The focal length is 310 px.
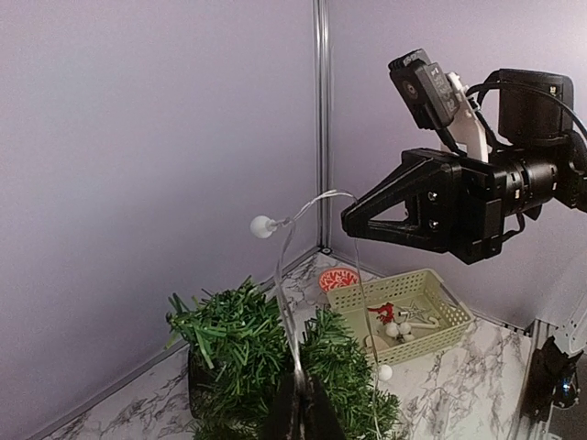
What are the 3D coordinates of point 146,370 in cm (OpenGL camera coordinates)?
(-35.2, -33.4, -60.0)

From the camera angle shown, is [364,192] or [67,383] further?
[364,192]

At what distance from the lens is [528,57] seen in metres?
0.457

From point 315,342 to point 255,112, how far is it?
60.4 centimetres

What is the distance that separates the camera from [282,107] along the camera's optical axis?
29.49 inches

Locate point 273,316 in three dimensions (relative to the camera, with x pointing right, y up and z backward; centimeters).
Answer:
(-1.6, -5.6, -18.4)

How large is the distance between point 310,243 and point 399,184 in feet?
2.725

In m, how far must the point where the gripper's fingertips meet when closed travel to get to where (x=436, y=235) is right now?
0.154

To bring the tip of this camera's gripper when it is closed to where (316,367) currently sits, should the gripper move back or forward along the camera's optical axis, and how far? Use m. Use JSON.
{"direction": "forward", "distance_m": 0.088}

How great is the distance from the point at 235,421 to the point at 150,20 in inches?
23.50

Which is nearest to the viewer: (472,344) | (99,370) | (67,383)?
(67,383)

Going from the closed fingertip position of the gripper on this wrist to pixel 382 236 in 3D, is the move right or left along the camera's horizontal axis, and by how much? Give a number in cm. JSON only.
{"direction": "right", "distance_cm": 5.8}

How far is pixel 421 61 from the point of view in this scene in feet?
0.546

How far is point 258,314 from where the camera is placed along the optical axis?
179 mm

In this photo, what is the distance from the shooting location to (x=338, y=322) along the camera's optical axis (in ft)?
0.727

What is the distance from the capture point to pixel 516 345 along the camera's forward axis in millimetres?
591

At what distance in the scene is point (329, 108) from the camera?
84.7 centimetres

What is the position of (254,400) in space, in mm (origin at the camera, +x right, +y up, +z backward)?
(-30, -118, -185)

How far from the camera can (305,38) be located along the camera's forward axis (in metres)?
0.724

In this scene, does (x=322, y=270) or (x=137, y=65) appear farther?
(x=322, y=270)

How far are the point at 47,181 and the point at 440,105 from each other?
53.9cm

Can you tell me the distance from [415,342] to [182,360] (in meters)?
0.513

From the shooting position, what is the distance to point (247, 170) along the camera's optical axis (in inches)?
28.46

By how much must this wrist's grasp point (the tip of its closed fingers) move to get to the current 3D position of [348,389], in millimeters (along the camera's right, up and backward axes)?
(34, -64, -107)

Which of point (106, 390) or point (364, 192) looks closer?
point (106, 390)

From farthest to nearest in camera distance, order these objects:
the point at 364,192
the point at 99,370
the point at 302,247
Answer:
the point at 302,247 > the point at 364,192 > the point at 99,370

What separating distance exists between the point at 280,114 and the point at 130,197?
0.420 m
